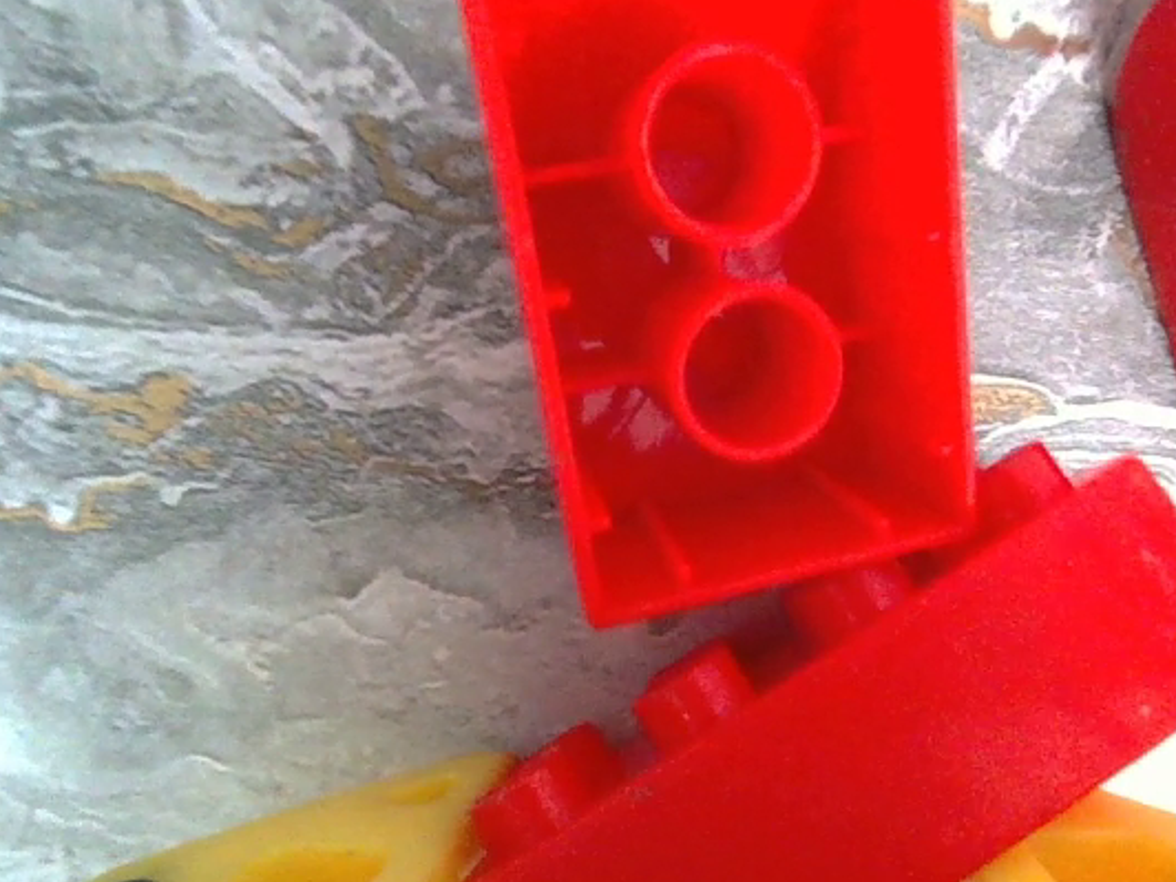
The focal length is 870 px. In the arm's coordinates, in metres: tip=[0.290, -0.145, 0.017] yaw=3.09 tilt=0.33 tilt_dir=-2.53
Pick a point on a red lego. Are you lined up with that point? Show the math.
Red lego: at (812, 783)
Where the gripper would land: (706, 796)
Gap right in the image ≈ 0.001 m
Gap up in the image ≈ 0.018 m
Image right, in the arm's axes = (cos(yaw), sin(yaw)) = (cos(3.09), sin(3.09)) = (-0.999, 0.052)
Image up, in the arm's axes = (-sin(yaw), cos(yaw)) = (-0.052, -0.999)
Move = gap right × image right + gap up × image up = 0.001 × (-0.999, 0.052) + 0.018 × (-0.052, -0.999) = (-0.002, -0.018) m
New position = tip + move = (0.290, -0.145) + (-0.002, -0.018) = (0.288, -0.163) m
Distance to move = √((-0.002)² + (-0.018)²) = 0.018 m
Lined up (within 0.02 m)? 0.018 < 0.02, so yes
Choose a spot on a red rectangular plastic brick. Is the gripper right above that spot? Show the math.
Red rectangular plastic brick: at (723, 138)
Where the gripper would land: (706, 796)
Gap right in the image ≈ 0.001 m
Gap up in the image ≈ 0.065 m
Image right, in the arm's axes = (cos(yaw), sin(yaw)) = (cos(3.09), sin(3.09)) = (-0.999, 0.052)
Image up, in the arm's axes = (-sin(yaw), cos(yaw)) = (-0.052, -0.999)
Move = gap right × image right + gap up × image up = 0.001 × (-0.999, 0.052) + 0.065 × (-0.052, -0.999) = (-0.004, -0.065) m
New position = tip + move = (0.290, -0.145) + (-0.004, -0.065) = (0.286, -0.210) m
Distance to move = √((-0.004)² + (-0.065)²) = 0.065 m
Lined up (within 0.02 m)? 0.065 ≥ 0.02, so no
